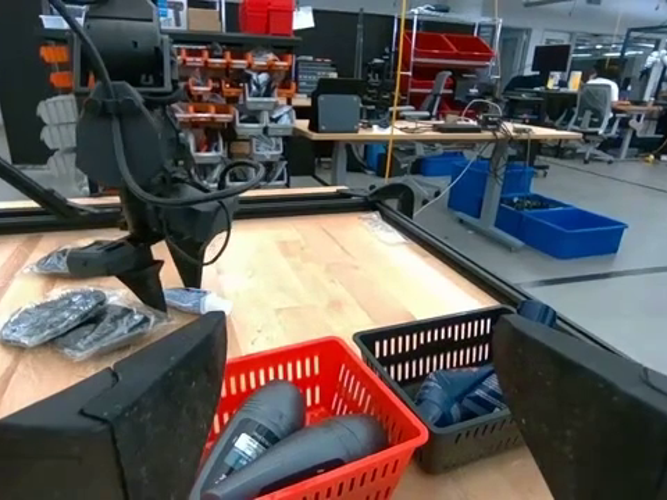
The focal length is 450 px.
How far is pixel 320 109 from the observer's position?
88.86 inches

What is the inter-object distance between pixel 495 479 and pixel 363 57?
513.5 centimetres

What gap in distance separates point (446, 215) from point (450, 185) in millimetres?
262

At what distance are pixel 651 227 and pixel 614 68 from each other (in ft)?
8.190

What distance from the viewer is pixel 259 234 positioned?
68.2cm

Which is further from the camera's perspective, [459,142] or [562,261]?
[562,261]

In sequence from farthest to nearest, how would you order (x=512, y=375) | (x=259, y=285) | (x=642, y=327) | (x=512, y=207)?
1. (x=512, y=207)
2. (x=642, y=327)
3. (x=259, y=285)
4. (x=512, y=375)

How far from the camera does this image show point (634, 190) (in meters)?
4.641

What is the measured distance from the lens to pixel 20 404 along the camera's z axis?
31.9 cm

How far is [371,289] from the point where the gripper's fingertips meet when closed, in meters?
0.423

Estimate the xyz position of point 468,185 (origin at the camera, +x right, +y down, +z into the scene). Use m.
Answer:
(1.022, -0.490, 3.449)

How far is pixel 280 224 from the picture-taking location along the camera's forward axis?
72.7 centimetres

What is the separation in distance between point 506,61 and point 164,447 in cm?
612.4

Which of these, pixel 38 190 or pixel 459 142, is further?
pixel 459 142

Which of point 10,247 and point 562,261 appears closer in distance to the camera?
point 10,247

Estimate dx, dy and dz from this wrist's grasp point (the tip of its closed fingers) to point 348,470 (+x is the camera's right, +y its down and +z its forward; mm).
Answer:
(1, 90, 111)

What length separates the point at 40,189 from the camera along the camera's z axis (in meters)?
0.621

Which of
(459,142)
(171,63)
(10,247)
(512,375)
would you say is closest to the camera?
(512,375)

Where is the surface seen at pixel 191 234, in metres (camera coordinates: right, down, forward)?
(-0.132, -0.015, 0.408)

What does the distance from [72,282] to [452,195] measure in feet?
11.141

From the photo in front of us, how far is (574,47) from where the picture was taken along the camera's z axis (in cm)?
508.2

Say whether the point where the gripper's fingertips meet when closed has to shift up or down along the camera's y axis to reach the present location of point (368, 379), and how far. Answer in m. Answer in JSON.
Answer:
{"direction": "down", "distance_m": 0.066}

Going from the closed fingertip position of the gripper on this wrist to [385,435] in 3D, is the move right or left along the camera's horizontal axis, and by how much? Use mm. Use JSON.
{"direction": "right", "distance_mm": 26}

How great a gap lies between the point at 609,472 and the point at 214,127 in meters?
2.349

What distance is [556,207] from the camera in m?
3.325

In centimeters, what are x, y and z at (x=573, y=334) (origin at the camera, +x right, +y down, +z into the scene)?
(22.8, 8.0, 43.6)

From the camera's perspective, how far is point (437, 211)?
3.717m
